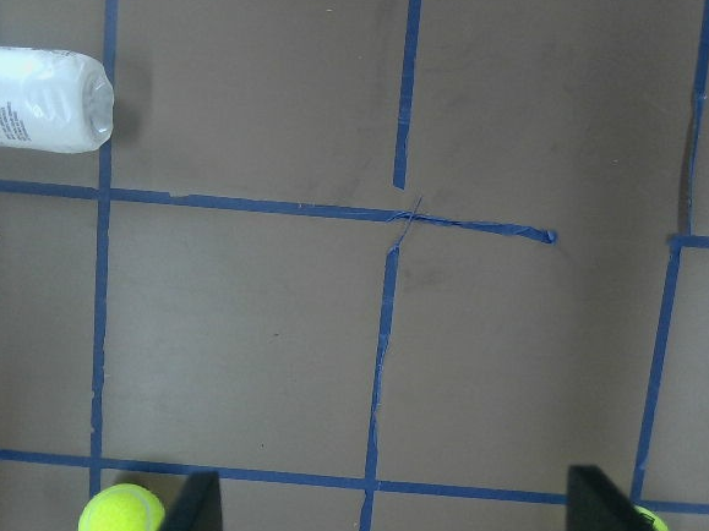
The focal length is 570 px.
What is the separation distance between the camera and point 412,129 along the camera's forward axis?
1.532 ft

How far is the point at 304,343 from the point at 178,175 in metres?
0.176

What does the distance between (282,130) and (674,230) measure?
13.24 inches

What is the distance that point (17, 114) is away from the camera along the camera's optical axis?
401 mm

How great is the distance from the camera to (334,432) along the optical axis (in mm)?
497

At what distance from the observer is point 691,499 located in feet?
1.663

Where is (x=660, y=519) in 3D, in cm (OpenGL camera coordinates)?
(27.6, -22.9, -50.9)

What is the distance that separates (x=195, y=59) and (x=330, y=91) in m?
0.111

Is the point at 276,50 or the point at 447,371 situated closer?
the point at 276,50

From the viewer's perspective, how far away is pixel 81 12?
45.5 cm

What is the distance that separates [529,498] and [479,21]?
41.0 cm

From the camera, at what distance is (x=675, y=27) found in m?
0.459

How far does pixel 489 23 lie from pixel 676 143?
182mm

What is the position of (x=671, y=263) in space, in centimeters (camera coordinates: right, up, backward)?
(26.7, 0.1, -48.2)

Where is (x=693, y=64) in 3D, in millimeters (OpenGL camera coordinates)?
(273, 162, -463)

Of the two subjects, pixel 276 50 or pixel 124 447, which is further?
pixel 124 447

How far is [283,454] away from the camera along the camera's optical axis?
49.9cm

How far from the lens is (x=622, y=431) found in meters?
0.499

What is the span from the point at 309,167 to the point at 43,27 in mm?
240

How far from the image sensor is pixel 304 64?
1.510ft
